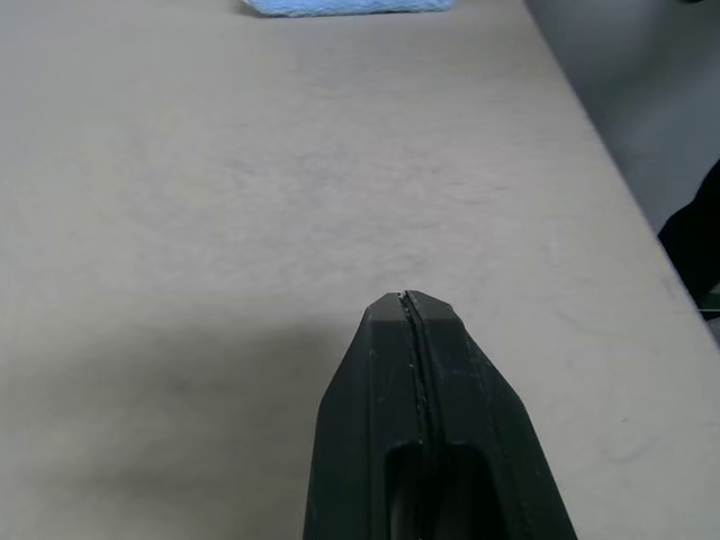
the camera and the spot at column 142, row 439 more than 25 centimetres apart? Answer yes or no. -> no
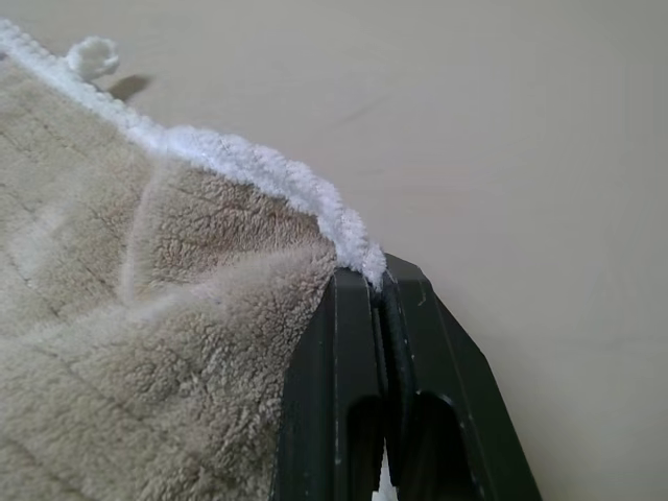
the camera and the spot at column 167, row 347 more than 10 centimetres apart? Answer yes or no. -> no
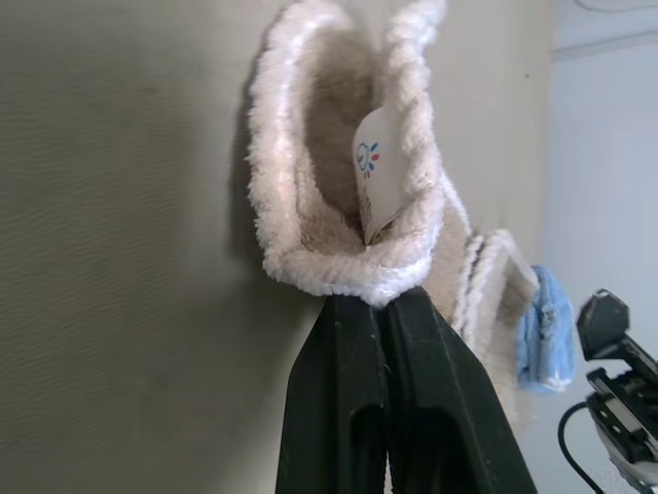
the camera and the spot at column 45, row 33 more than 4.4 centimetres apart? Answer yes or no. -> yes
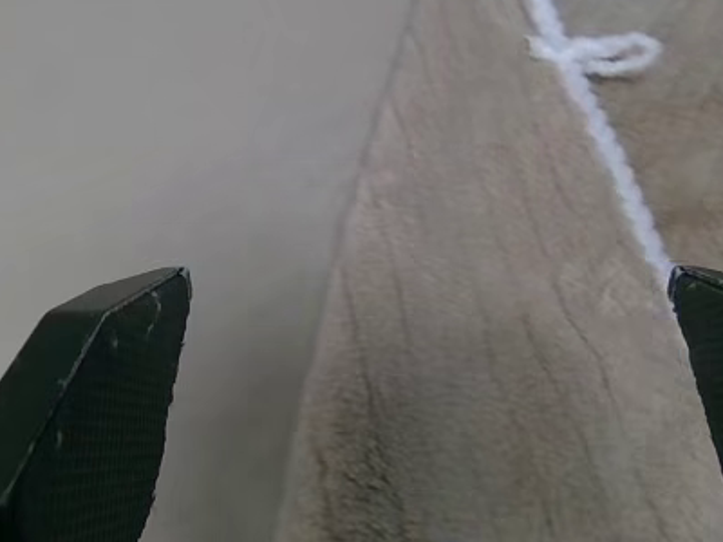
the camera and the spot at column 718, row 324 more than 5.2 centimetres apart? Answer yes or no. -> yes
